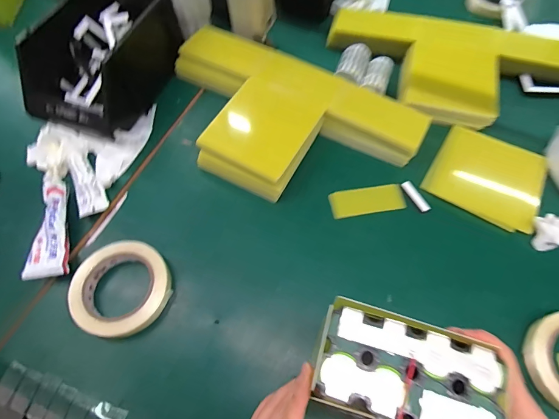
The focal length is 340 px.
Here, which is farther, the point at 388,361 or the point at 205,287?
the point at 205,287

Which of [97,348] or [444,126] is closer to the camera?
[97,348]

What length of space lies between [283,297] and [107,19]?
1.825 feet

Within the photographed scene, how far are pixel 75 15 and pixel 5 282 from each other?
16.44 inches

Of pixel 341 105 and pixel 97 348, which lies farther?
pixel 341 105

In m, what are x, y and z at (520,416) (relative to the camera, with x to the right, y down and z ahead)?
(0.190, 0.163, 0.265)

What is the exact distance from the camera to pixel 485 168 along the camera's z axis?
497 millimetres

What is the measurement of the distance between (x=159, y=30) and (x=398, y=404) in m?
0.585

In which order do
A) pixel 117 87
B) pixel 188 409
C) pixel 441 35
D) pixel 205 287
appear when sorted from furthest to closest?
pixel 441 35
pixel 117 87
pixel 205 287
pixel 188 409

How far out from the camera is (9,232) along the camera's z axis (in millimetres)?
517

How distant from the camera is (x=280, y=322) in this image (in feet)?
1.367

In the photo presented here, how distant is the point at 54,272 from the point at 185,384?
211mm

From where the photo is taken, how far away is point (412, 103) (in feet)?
1.749

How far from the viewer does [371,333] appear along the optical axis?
0.903 ft

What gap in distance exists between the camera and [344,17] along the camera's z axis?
0.634 metres

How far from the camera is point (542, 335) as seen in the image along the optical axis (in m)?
0.383

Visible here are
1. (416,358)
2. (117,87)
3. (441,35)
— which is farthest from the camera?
(441,35)

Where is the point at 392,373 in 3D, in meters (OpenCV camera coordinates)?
(0.087, 0.125, 0.261)

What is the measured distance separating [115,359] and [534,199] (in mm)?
580

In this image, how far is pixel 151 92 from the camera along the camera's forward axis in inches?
22.49

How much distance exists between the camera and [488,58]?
1.810 ft

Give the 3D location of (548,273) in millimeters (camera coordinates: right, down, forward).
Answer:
(355, 85, 442)

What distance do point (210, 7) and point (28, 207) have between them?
0.450 m
